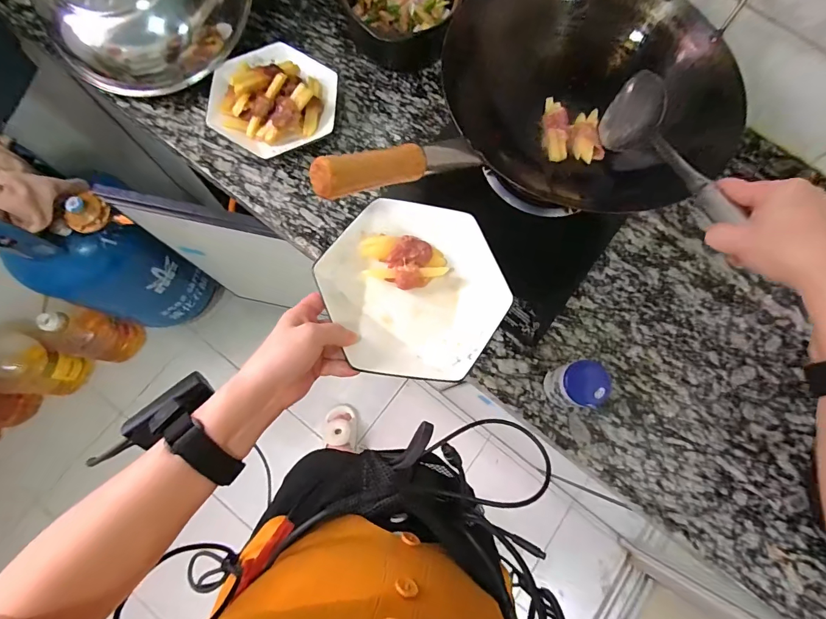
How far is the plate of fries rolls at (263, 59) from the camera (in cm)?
61.6
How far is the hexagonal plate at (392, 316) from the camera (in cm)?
42.9
